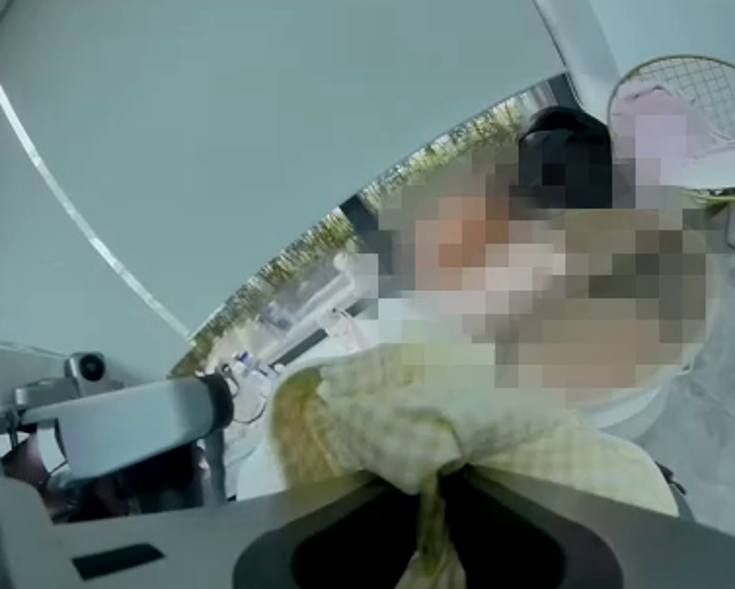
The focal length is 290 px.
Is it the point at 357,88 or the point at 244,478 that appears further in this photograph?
the point at 244,478

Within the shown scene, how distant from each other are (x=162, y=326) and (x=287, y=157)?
2.809ft

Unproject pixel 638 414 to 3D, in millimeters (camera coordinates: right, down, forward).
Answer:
(577, 256, 434)

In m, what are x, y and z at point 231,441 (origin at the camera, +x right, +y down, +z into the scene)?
(-0.606, 0.608, 1.158)

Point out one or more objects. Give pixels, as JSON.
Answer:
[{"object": "cloth", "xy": [414, 416]}]

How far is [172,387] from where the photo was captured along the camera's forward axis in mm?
115

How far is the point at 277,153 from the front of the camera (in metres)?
0.910

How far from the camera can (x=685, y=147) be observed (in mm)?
460

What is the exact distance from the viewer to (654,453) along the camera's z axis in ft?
1.441

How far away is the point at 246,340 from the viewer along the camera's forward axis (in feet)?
5.149

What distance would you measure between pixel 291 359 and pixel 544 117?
1.352m

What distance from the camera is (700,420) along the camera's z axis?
1.325ft

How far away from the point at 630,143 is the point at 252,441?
5.561 feet

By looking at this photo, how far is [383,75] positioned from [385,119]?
14.0 centimetres

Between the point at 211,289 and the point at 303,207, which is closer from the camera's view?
the point at 303,207

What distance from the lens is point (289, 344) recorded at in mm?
1380

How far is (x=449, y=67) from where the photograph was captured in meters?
0.787
